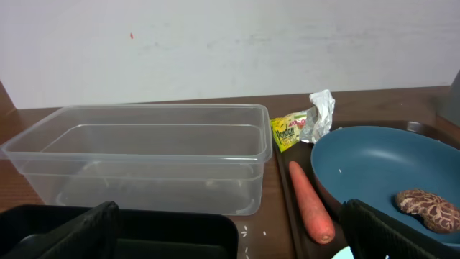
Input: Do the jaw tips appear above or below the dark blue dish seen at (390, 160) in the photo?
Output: below
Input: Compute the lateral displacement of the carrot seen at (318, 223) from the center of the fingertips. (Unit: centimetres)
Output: right: 9.2
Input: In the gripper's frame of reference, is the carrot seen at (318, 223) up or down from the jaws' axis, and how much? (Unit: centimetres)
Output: down: 12.3
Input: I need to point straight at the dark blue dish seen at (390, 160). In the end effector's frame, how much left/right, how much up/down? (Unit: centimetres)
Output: right: 24.0 / down: 12.4
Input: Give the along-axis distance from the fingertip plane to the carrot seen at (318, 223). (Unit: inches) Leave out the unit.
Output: 4.1
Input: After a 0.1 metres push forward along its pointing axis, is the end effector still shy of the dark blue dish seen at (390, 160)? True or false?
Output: true
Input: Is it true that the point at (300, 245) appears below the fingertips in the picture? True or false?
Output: true
